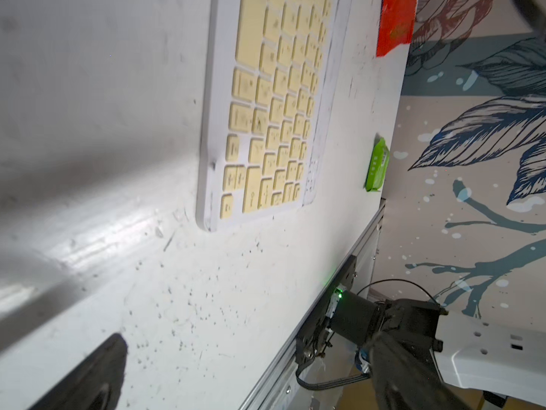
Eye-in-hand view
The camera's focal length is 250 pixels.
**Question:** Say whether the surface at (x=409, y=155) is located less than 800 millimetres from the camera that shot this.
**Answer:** Yes.

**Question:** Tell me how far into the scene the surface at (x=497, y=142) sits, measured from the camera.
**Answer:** Estimated at 47.9 centimetres.

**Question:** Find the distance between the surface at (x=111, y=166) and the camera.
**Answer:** Roughly 9.5 centimetres from the viewpoint.

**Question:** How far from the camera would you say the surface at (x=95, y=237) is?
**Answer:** 9.7 centimetres or so.

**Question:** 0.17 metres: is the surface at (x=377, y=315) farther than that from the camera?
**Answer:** Yes.

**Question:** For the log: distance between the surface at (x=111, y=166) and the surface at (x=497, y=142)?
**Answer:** 59.7 centimetres

